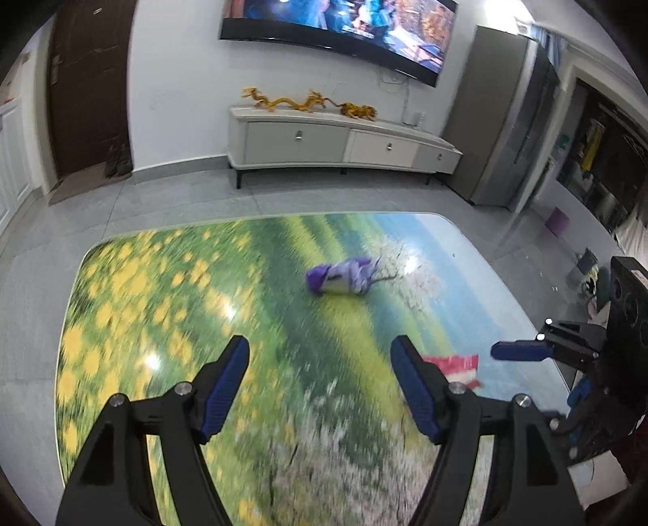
<question>Need depth of the white TV cabinet at [335, 141] from the camera. Tell me briefly. Write "not visible" for anything that's not in the picture.</question>
<answer>About 125.7 centimeters from the camera.</answer>
<question>Which is more close to camera, the flower-print table at [161, 283] or the spot at pixel [235, 193]? Tell me briefly. Write "not visible" for anything that's not in the picture.</question>
<answer>The flower-print table at [161, 283] is in front.</answer>
